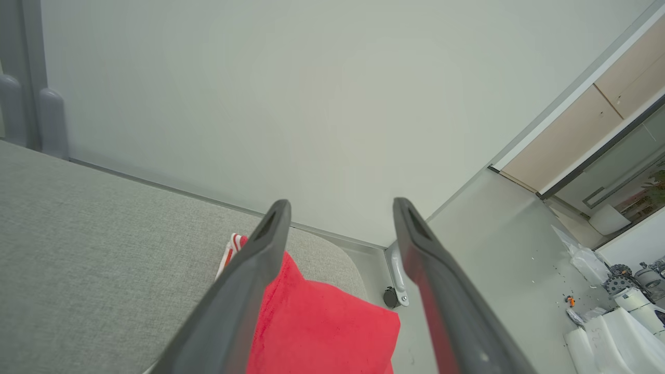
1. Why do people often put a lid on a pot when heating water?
To keep heat in so it boils faster
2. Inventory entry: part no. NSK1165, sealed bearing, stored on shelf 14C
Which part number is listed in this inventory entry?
NSK1165
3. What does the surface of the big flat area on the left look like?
Grey with a fine speckled texture
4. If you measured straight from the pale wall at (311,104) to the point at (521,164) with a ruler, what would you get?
Just about 3.229 m.
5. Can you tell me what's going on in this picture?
A gripper's two dark fingers reach toward a piece of red fabric by a grey surface, with a pale panel behind and some equipment off to the right.
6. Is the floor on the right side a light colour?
Yes, it's pale grey
